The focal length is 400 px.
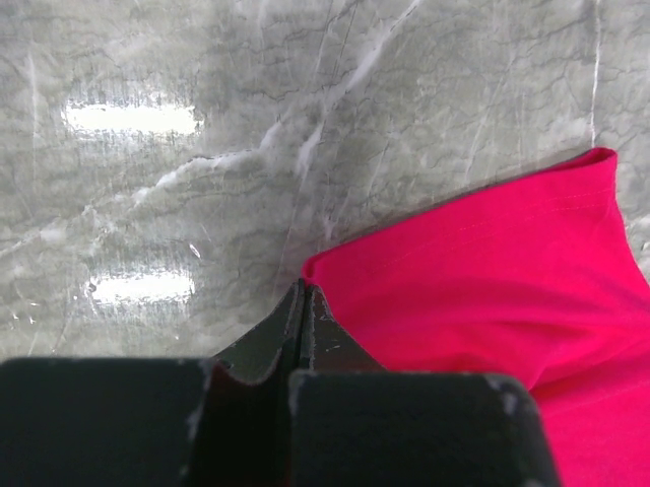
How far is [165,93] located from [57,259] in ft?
0.25

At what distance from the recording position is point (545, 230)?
192 millimetres

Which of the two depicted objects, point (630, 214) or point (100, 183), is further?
point (630, 214)

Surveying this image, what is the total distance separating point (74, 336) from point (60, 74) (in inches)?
3.95

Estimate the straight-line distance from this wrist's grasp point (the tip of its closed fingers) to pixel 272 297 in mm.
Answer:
31

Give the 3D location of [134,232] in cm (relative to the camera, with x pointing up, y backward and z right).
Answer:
(0.5, -15.4, -7.3)

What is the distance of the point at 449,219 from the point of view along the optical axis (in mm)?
181

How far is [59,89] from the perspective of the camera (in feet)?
0.44

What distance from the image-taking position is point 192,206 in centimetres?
15.5

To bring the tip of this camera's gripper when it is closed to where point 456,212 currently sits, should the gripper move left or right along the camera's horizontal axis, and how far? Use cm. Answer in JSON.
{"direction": "right", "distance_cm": 6.6}

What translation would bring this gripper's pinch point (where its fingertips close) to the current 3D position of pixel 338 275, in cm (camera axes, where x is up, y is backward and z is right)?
(0.5, -2.9, 1.3)

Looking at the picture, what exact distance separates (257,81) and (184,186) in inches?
1.89

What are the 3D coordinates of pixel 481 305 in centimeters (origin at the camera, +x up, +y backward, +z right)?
(-3.0, -19.6, 7.8)

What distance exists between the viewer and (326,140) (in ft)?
0.52

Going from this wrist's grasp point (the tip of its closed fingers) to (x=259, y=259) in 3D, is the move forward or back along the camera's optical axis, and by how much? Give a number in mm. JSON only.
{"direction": "forward", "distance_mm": 19}

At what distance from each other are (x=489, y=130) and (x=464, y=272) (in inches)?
2.60

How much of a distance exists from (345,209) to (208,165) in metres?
0.06

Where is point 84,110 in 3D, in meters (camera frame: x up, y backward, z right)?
(0.047, -0.137, -0.083)

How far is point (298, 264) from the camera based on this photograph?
0.17 meters

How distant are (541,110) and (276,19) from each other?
0.391 feet

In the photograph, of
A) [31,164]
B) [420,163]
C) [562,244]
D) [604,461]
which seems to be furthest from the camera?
[604,461]

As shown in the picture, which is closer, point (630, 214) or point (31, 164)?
point (31, 164)

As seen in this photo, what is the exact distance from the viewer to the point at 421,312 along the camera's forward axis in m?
0.19

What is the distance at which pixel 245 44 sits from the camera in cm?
14.1

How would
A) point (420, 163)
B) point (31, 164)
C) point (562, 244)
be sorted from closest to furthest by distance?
point (31, 164) → point (420, 163) → point (562, 244)

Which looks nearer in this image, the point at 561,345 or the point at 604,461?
the point at 561,345

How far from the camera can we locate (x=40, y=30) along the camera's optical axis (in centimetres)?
12.8
